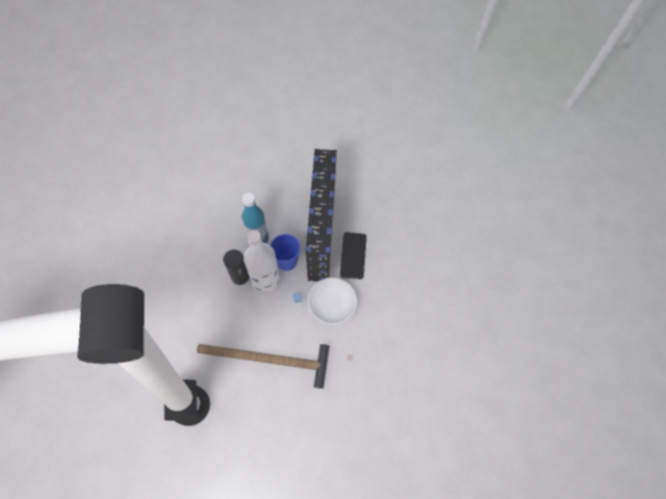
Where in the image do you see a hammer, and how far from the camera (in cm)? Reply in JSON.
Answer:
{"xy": [275, 359], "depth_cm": 129.9}

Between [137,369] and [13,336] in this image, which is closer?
[13,336]

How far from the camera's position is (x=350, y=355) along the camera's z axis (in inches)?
52.23

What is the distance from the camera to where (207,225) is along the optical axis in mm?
1482

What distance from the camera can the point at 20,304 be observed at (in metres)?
1.372

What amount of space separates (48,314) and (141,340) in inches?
5.68

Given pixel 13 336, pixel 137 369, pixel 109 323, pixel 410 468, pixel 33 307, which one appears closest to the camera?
pixel 109 323

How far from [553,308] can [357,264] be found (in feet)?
1.814

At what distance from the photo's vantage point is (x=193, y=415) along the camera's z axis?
1146 mm

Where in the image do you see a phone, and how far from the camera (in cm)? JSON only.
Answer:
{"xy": [353, 256], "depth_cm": 144.2}

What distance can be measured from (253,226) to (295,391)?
0.441 meters

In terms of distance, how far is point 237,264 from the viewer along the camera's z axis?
4.228 ft

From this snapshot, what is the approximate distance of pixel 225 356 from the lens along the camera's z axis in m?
1.306

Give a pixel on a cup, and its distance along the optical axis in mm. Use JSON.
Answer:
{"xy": [286, 251], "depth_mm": 1438}

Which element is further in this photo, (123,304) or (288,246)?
(288,246)

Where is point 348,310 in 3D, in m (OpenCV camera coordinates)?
(0.041, 0.165, 1.371)

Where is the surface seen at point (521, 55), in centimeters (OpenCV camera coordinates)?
(66.5, -68.3, 178.3)

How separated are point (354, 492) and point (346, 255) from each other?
610 mm

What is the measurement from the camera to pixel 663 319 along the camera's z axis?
1.392 m

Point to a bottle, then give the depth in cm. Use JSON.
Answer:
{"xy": [254, 217], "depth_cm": 131.2}

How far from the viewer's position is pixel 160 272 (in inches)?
55.81
